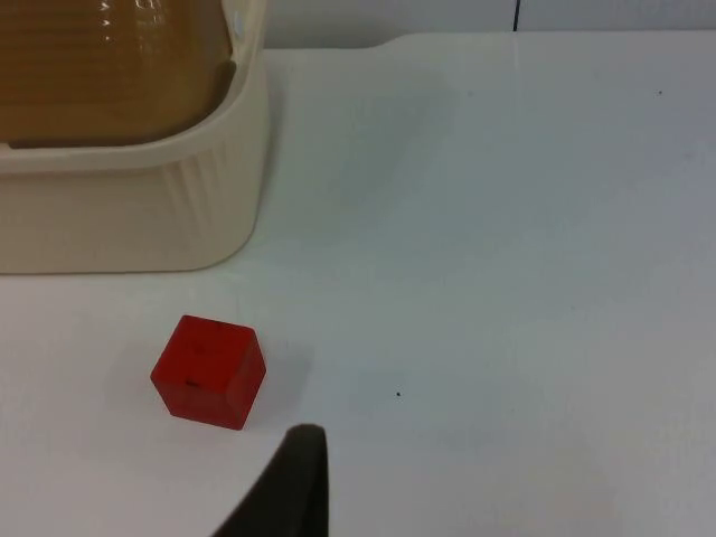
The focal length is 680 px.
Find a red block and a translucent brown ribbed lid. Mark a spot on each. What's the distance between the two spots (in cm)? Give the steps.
Red block: at (209, 369), depth ≈ 42.0 cm
Translucent brown ribbed lid: at (97, 72), depth ≈ 41.2 cm
Gap across the image ≈ 19.1 cm
Depth gap = 42.0 − 41.2 = 0.8 cm
Straight-line distance = √(gap across the image² + depth gap²) = √(19.1² + 0.8²) = 19.1 cm
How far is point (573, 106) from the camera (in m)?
0.650
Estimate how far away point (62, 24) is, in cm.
40.6
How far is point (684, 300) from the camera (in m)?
0.495
